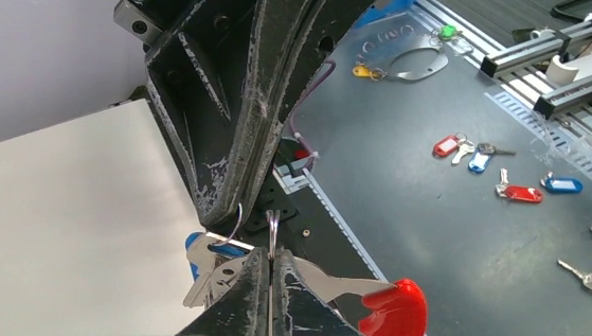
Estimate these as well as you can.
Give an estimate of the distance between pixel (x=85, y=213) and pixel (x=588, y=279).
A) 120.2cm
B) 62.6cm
B)
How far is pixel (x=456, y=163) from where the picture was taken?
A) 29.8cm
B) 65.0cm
B)
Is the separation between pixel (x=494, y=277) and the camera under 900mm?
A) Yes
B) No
A)
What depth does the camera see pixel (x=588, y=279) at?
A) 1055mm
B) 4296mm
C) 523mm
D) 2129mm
C)
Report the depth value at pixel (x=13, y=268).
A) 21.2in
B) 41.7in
A)
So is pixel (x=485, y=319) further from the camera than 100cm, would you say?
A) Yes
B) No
B)
